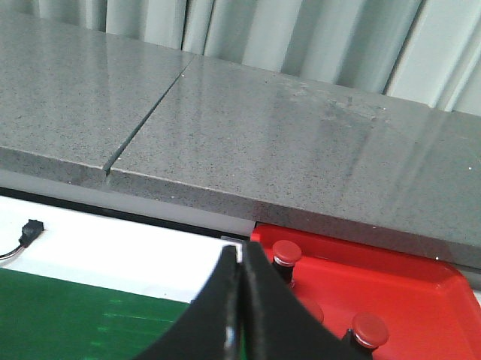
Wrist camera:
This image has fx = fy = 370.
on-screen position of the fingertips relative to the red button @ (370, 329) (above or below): above
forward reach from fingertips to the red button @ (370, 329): 21.3 cm
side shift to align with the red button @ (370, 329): 13.4 cm right
